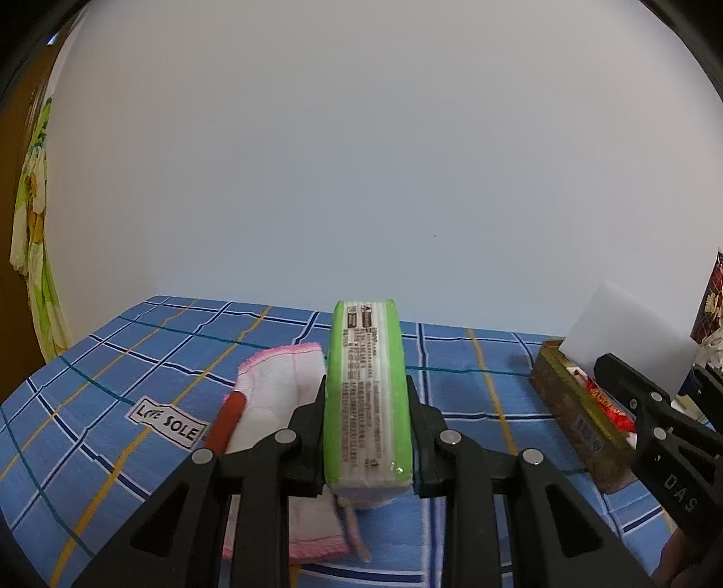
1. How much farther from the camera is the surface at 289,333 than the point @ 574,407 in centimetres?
approximately 16.9 cm
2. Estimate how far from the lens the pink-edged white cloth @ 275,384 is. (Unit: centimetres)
approximately 22.9 cm
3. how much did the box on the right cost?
can't tell from the photo
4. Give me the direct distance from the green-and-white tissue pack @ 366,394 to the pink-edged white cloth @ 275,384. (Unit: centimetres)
approximately 17.3 cm
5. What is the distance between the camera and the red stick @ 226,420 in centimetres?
approximately 16.9 cm
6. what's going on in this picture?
a black gripper is holding a green and white packet over a blue checked cloth, with a few other items lying around and a plain pale wall behind.
